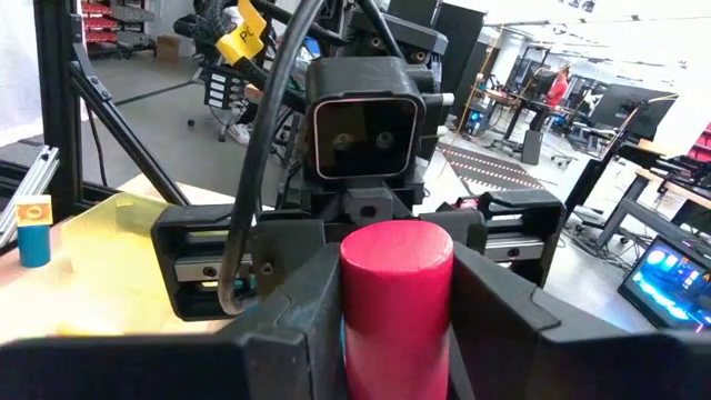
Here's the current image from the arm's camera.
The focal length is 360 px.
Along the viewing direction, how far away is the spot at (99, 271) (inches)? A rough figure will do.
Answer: 19
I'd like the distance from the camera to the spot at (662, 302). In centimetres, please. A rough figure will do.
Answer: 266
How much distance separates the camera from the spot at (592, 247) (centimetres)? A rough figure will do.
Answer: 356
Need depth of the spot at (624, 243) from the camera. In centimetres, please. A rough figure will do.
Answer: 358
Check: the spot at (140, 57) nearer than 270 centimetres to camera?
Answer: No
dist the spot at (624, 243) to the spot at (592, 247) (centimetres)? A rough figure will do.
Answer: 35
